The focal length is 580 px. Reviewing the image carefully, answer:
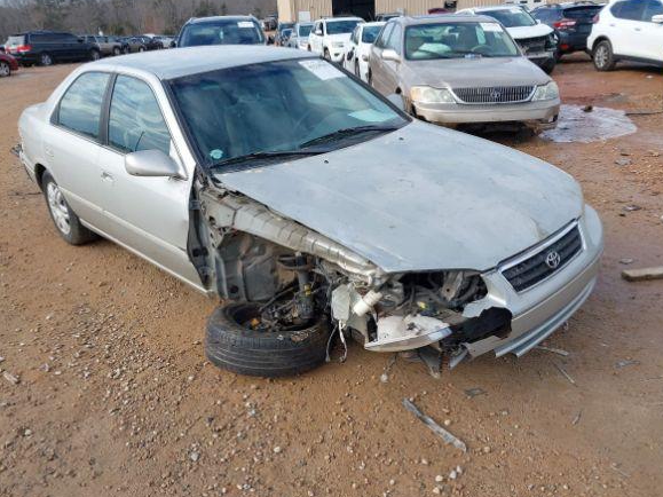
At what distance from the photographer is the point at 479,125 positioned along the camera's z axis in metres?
7.25

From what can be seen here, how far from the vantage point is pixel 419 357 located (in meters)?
2.76

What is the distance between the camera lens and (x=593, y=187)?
593 centimetres

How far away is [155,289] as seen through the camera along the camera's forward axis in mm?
4334

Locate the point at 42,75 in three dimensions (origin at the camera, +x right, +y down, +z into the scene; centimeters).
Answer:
(-1216, -731, 2421)

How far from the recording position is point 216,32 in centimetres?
1063

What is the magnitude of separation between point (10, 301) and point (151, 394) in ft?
6.12

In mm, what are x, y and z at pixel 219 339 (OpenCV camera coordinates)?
(-616, 499, 3163)

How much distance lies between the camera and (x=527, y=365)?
320 centimetres

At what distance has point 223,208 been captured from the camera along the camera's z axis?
3057mm

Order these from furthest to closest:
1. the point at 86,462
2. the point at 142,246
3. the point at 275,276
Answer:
the point at 142,246
the point at 275,276
the point at 86,462

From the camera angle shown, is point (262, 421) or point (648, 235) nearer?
point (262, 421)

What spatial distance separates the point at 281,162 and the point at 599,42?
12516 mm

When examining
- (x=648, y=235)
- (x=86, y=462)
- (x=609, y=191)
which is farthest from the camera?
(x=609, y=191)

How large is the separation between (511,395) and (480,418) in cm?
25

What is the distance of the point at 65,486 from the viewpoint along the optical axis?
103 inches

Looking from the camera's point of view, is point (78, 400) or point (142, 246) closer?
point (78, 400)

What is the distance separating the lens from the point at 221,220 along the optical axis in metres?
3.08

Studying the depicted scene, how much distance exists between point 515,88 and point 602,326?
14.3 feet

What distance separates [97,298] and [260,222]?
6.64 ft

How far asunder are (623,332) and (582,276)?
70cm

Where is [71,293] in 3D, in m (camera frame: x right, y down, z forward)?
(-1.98, 0.34, 4.38)

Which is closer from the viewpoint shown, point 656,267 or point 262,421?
point 262,421
